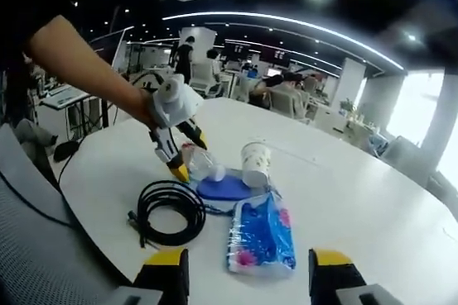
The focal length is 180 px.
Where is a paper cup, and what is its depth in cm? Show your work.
Pixel: (255, 154)
Opposite edges: (255, 142), (255, 187)
Span in the image = 187 - 142 = 45 px
True span ~ 10.1 cm
Distance from the camera = focal length * true span / span in the image = 180 * 10.1 / 45 = 40.4 cm
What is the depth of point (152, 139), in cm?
26.4
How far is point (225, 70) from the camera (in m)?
3.251
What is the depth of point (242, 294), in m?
0.194
